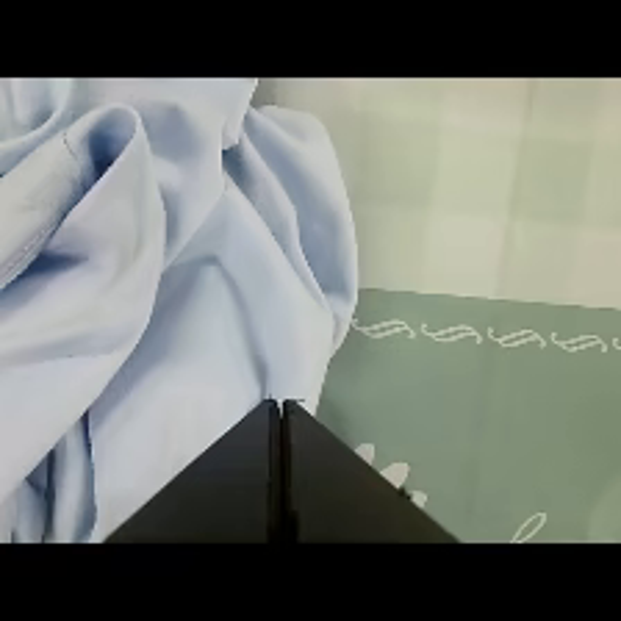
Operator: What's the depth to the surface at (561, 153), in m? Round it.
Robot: The camera is separated from the surface at (561, 153) by 0.33 m.
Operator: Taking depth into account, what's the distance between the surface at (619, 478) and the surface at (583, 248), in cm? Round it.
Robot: Measured in 3D, the distance from the surface at (619, 478) to the surface at (583, 248) is 13 cm.
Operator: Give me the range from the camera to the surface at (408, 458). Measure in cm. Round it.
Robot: Measured from the camera, the surface at (408, 458) is 34 cm away.
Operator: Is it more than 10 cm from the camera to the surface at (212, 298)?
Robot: Yes.
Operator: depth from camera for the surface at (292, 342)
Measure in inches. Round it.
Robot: The depth of the surface at (292, 342) is 10 in.
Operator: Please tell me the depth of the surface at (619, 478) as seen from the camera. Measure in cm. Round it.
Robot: The z-distance from the camera to the surface at (619, 478) is 36 cm.
